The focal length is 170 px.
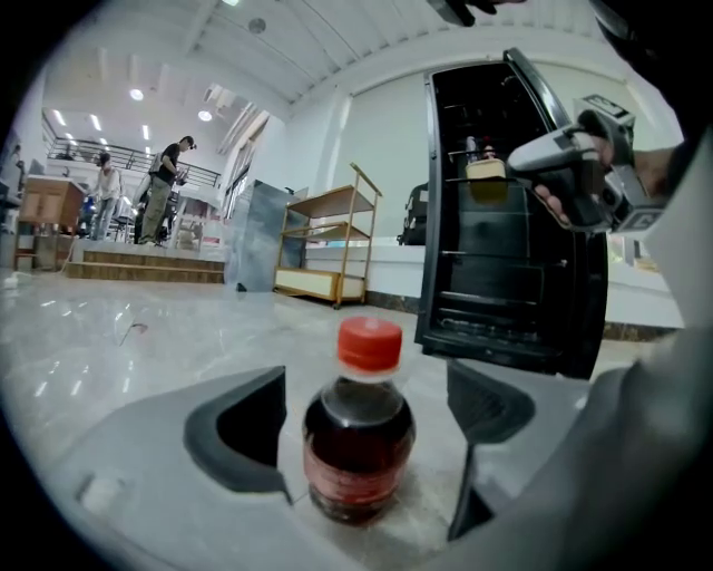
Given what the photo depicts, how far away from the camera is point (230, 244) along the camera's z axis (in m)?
1.165

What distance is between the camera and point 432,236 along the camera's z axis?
387mm

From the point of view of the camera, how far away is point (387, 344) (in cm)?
6.9

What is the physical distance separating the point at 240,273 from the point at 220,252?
2.918ft

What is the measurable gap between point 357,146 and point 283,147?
1278mm

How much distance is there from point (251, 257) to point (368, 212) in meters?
0.940

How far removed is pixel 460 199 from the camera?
572 millimetres

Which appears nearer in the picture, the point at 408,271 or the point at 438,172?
the point at 438,172

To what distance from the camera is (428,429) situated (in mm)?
157

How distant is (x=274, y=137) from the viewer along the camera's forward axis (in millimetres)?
2103

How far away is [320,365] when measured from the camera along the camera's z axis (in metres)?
0.295

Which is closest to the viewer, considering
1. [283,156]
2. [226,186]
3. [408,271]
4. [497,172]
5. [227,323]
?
[497,172]

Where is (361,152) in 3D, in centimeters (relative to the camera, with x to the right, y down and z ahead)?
(-2.9, -125.5, 137.7)

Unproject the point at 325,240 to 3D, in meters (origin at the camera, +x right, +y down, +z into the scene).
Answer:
(-0.273, -0.301, 1.153)

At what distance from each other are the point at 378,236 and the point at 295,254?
0.686 m

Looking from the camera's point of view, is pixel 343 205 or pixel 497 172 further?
pixel 343 205

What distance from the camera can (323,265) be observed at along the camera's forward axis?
1.287 metres
